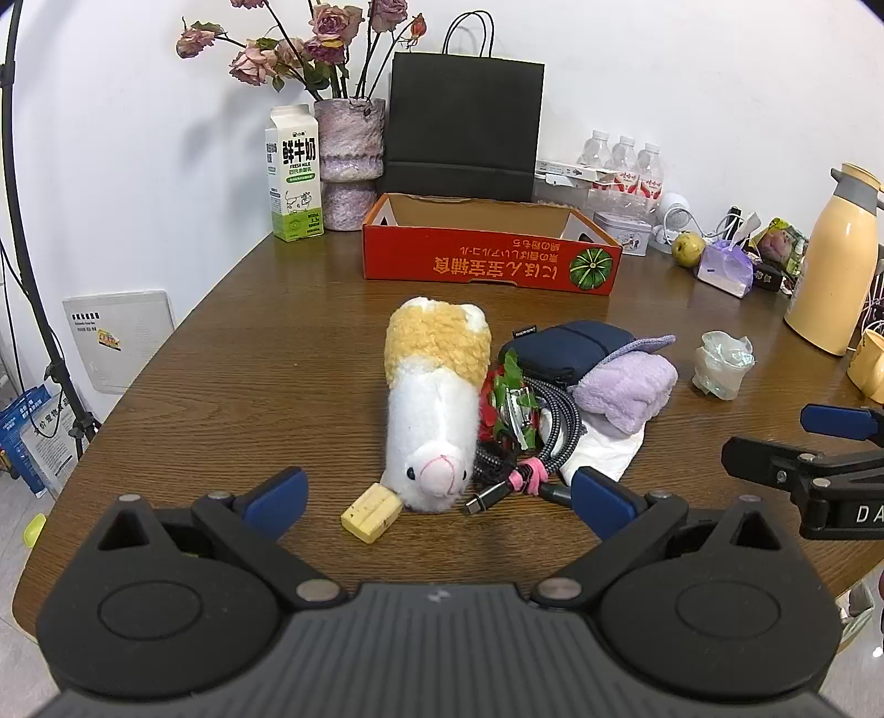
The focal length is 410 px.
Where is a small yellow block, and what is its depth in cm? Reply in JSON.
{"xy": [375, 510], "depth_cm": 21.3}
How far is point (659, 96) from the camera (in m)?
0.636
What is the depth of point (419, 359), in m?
0.212
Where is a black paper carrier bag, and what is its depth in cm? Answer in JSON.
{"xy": [464, 118], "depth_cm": 59.0}
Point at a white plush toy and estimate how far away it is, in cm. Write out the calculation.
Position in the image: (437, 350)
Edge pixels: (412, 509), (444, 302)
Size in the image = sqrt((444 - 412)^2 + (509 - 302)^2) = 209 px
Actual size: about 11.4 cm
Depth = focal length * actual size / size in the image = 410 * 11.4 / 209 = 22.4 cm
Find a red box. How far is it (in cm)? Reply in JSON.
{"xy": [412, 238], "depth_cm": 47.0}
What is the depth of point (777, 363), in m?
0.404
